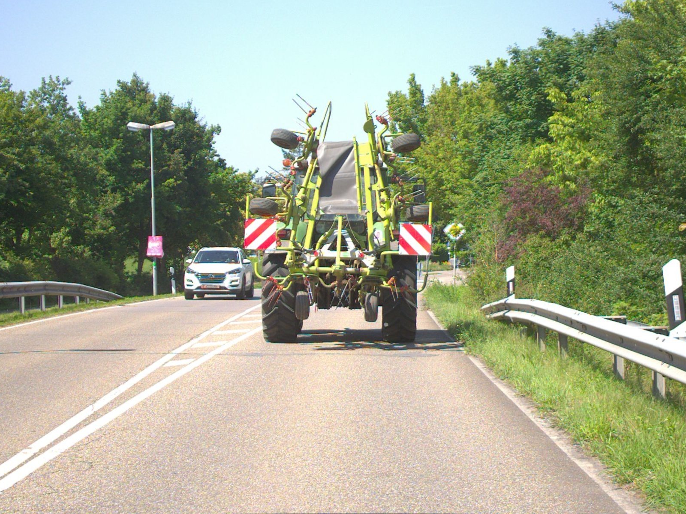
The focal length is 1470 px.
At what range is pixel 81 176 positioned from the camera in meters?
56.9

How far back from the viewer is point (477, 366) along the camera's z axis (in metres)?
17.8

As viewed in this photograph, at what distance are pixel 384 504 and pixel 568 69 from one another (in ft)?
136

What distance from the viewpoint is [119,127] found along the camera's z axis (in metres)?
71.0

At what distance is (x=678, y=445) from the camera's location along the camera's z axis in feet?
31.2

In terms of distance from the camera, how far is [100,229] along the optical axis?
7105 cm

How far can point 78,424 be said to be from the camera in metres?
11.6

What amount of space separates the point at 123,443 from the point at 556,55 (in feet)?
132

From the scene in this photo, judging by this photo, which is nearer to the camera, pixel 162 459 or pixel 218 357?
pixel 162 459

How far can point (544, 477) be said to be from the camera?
9080 millimetres

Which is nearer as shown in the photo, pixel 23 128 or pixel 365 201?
pixel 365 201

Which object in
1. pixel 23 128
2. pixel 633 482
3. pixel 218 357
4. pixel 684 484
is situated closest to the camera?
pixel 684 484

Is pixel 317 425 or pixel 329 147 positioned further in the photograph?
pixel 329 147

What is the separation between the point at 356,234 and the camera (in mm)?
20577

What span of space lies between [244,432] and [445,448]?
163 centimetres

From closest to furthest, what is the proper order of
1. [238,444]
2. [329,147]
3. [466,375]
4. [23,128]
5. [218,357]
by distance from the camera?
1. [238,444]
2. [466,375]
3. [218,357]
4. [329,147]
5. [23,128]

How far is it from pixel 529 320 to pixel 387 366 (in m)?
3.27

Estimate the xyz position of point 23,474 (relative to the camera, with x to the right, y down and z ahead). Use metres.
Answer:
(-1.97, 1.34, 9.06)

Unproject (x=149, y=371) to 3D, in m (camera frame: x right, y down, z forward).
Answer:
(-2.18, 1.28, 16.58)

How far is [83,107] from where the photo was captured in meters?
62.5

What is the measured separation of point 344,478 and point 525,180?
1245 inches

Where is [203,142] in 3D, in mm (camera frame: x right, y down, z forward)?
(-7322, -5990, 77234)

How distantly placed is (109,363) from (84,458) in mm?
8125
